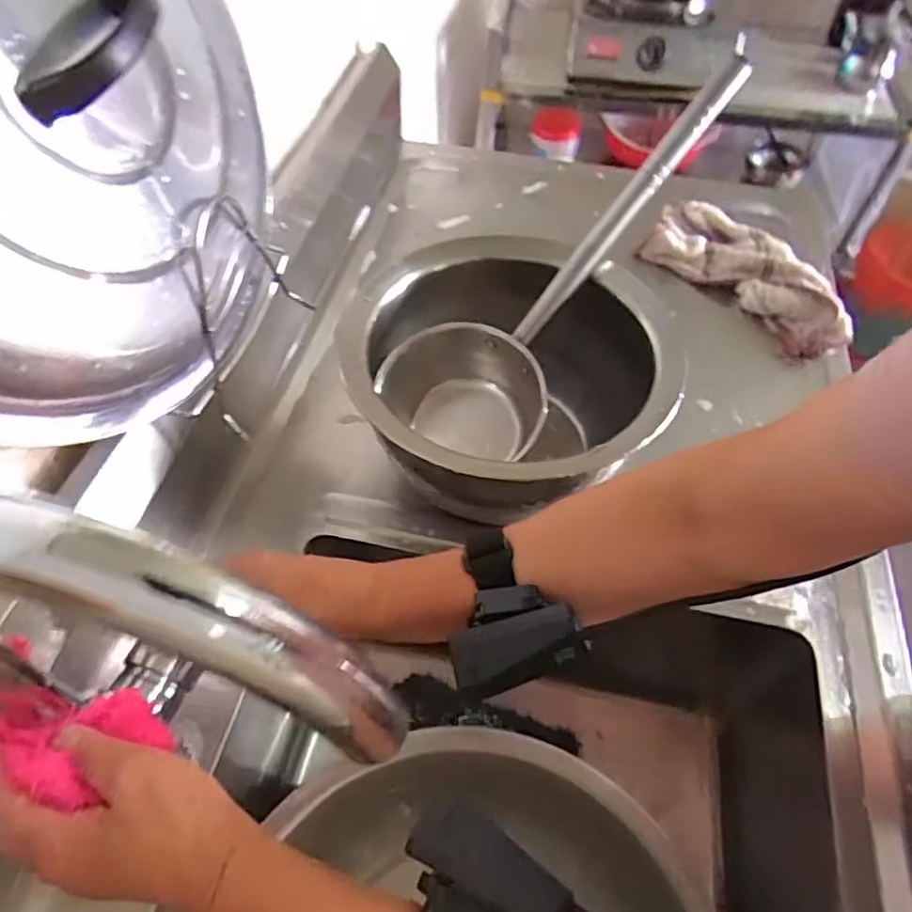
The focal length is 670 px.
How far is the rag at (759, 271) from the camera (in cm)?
74.6
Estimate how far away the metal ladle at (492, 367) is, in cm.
55.9
